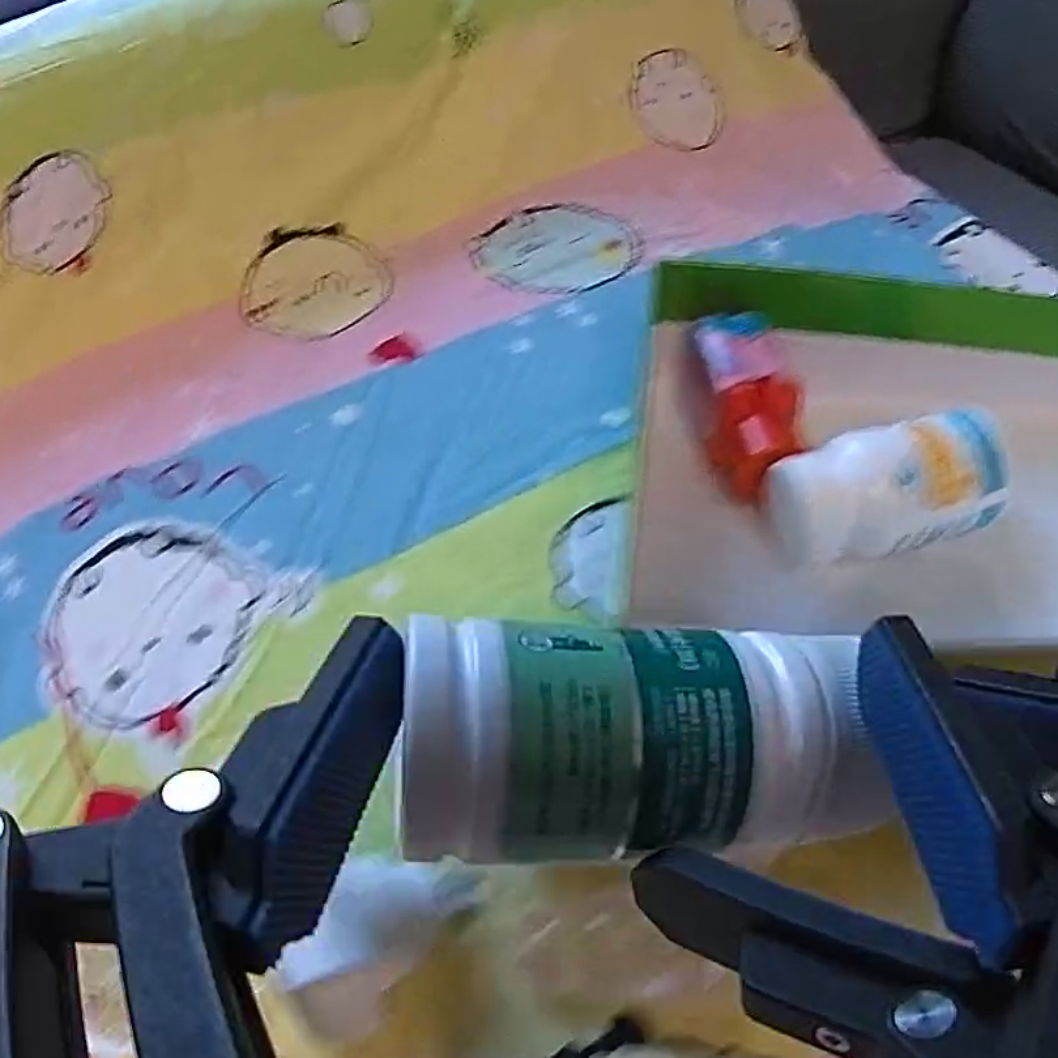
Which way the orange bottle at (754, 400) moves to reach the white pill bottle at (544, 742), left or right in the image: left.
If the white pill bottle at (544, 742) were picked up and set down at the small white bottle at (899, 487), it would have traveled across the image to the right.
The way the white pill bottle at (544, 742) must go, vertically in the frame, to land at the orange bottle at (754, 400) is up.
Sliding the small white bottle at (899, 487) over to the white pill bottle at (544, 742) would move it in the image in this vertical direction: down.
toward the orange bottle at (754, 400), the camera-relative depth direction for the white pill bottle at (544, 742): farther
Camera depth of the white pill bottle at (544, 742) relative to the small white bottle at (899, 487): closer.
